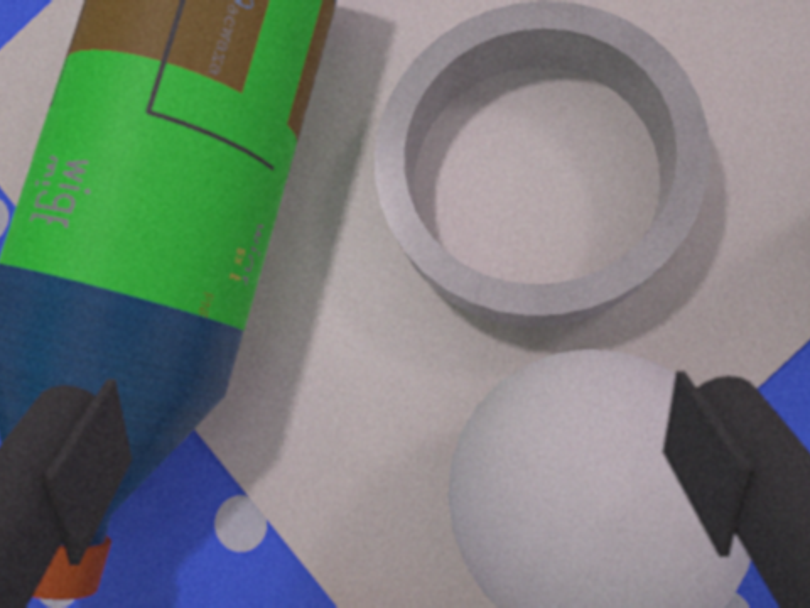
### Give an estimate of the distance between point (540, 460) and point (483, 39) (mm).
128

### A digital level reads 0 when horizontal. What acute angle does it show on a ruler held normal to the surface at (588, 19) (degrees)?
90

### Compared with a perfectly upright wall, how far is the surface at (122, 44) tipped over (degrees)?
87

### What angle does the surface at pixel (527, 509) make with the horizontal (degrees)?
27

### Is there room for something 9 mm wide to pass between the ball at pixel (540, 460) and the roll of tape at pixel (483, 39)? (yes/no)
yes

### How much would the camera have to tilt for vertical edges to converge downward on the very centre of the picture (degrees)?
12

